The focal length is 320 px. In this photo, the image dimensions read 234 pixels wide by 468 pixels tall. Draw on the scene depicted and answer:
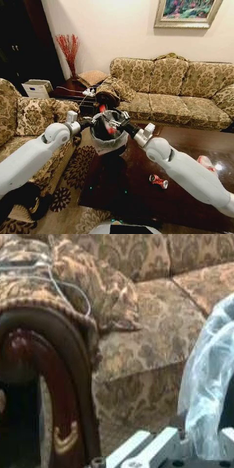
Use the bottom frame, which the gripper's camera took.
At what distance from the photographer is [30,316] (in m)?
1.09

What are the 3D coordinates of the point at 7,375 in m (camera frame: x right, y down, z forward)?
(-0.347, 0.055, 1.134)

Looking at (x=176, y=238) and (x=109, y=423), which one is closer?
(x=109, y=423)

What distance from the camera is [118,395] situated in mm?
1201

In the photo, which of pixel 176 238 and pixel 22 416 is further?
pixel 176 238

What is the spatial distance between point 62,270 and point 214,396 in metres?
1.11

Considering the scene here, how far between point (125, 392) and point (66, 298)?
34.0cm

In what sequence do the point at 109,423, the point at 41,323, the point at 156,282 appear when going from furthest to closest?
1. the point at 156,282
2. the point at 109,423
3. the point at 41,323

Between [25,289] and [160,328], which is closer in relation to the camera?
[25,289]

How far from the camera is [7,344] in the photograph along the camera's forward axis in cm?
109.2

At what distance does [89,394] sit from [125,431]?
0.559 feet

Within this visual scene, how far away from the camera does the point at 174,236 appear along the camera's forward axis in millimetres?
1737

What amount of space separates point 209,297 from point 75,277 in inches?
25.34

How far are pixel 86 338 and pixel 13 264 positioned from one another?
36.6 cm

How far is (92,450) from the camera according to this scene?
1282 millimetres

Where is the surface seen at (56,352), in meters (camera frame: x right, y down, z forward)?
(-0.197, 0.000, 1.143)

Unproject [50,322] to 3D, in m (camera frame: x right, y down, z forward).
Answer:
(-0.211, -0.075, 1.110)

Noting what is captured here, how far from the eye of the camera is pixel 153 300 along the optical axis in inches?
59.78

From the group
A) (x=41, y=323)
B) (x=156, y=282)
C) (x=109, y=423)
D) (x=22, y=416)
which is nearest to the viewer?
(x=41, y=323)

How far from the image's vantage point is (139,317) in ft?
4.57

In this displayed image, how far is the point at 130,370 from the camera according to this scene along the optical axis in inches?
46.89

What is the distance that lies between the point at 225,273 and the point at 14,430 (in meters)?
1.16

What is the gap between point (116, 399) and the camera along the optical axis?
1.20m
